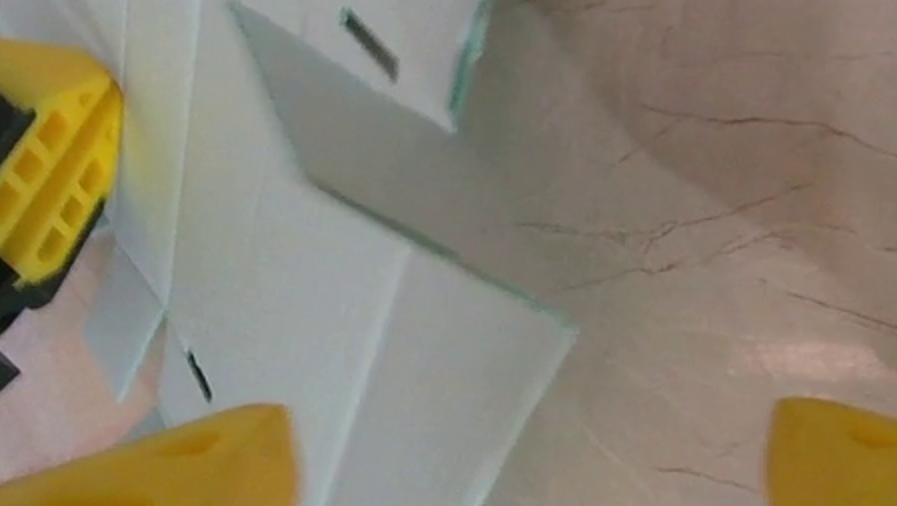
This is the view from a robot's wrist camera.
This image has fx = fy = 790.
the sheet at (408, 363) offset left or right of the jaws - 2.5 cm left
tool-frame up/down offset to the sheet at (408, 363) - 4.6 cm down
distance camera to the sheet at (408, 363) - 17.1 cm
